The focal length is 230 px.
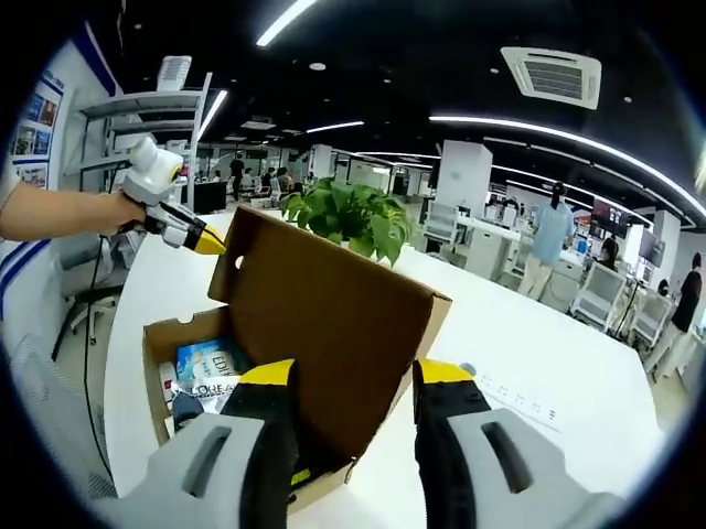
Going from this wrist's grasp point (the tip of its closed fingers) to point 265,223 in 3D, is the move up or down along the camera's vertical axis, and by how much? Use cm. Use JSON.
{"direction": "up", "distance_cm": 10.5}

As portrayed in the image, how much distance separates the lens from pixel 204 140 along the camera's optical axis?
489.4cm

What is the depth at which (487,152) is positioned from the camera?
4565mm

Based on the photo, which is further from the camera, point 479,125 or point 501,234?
point 479,125

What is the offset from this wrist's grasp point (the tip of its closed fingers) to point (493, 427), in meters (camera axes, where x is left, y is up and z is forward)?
(-0.033, 0.003, -0.078)

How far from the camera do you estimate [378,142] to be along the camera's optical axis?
17.287 feet

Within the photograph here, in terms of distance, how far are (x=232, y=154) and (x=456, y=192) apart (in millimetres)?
5901

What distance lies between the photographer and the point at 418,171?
18.277 feet

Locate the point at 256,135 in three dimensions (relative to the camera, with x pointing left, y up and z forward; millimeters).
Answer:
(2627, 3379, 5198)

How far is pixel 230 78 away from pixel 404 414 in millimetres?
4440

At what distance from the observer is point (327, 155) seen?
541.0cm

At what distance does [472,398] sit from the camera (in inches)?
2.64

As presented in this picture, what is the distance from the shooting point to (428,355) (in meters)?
0.417

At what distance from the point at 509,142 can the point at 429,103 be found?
211.9 cm

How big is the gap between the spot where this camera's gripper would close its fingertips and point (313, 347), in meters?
0.092

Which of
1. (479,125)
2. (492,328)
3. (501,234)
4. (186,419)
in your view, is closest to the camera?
(186,419)

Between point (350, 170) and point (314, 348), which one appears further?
point (350, 170)

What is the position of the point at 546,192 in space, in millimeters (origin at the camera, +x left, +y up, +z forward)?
(-5114, 1823, 4422)

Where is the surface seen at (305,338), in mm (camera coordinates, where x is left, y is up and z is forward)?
(47, -75, 211)

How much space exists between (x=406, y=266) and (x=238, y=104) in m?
5.159

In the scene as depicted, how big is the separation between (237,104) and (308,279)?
5.422 metres

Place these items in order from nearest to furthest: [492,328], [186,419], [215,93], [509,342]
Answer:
[186,419] < [509,342] < [492,328] < [215,93]

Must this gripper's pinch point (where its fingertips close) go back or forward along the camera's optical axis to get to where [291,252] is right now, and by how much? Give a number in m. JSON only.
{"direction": "forward", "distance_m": 0.115}

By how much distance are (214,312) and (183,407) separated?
0.169m

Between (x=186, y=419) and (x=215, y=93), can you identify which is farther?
(x=215, y=93)

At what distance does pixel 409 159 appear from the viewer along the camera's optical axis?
5.424m

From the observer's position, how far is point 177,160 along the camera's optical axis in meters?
0.215
